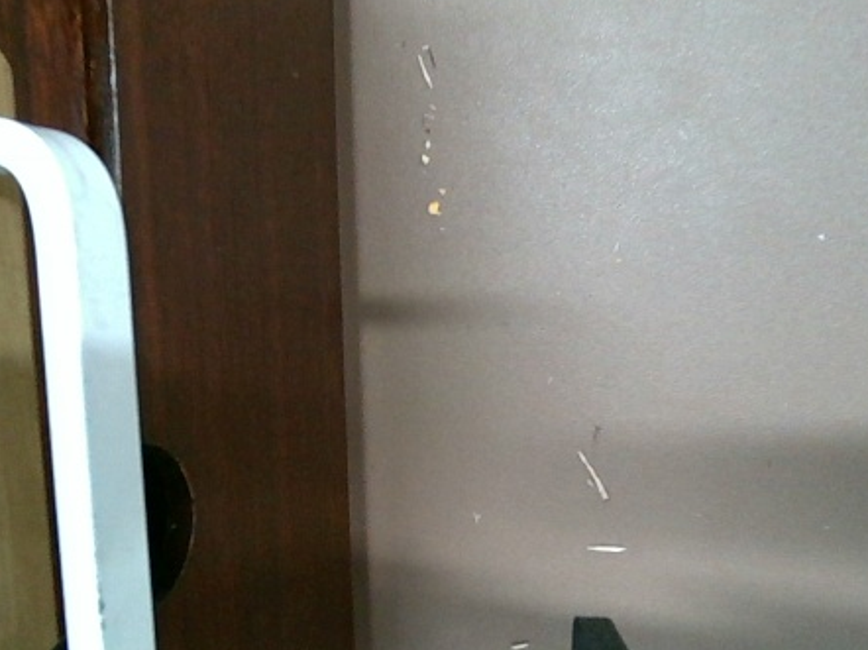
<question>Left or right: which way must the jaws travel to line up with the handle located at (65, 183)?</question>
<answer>left</answer>
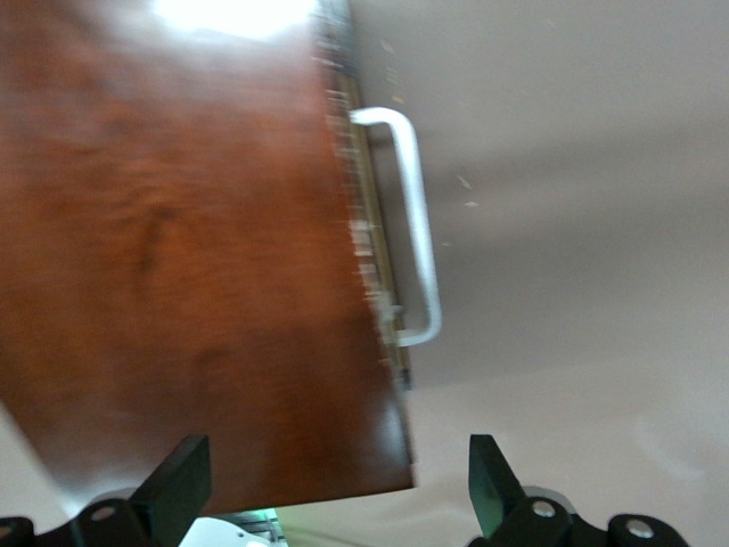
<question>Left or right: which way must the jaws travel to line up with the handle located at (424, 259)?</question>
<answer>right</answer>
